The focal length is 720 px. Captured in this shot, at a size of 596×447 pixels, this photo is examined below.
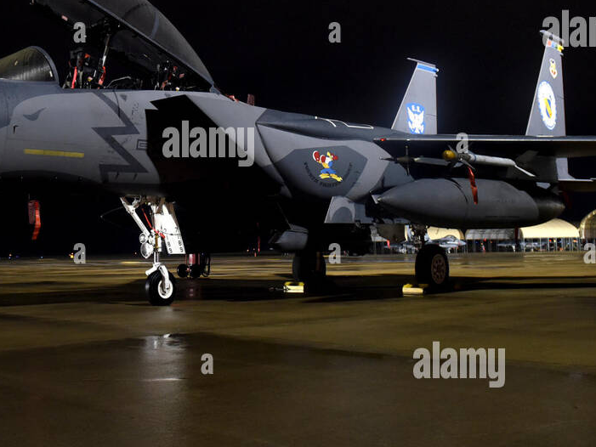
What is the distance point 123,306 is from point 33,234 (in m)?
2.17

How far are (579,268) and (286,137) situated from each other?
1727 centimetres

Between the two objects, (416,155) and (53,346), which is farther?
(416,155)

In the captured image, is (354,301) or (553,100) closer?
(354,301)

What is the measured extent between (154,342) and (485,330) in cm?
338

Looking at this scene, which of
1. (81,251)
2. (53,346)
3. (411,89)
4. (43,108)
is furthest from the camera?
(411,89)

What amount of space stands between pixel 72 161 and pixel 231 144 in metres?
2.58

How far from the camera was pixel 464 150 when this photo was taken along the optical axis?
12.4m

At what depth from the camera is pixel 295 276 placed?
1362 centimetres

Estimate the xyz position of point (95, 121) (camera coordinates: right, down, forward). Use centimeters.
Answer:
(-257, -129, 888)

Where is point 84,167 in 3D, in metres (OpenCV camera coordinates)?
(-2.71, -0.70, 8.87)

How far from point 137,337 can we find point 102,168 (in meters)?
3.03

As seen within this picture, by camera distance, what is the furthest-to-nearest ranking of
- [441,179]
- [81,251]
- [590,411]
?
1. [441,179]
2. [81,251]
3. [590,411]

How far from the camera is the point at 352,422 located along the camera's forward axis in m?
3.72

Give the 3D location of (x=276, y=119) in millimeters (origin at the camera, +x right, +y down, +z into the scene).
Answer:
(-339, -1643, 11293)

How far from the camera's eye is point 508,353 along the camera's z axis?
20.3 ft

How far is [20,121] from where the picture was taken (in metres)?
8.03

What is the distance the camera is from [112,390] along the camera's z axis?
14.4 ft

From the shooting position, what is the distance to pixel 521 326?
26.3 feet

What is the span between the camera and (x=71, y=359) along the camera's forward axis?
18.2 ft

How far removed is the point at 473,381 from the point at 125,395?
226 cm

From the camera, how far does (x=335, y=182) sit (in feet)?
38.8

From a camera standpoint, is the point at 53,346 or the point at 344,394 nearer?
the point at 344,394
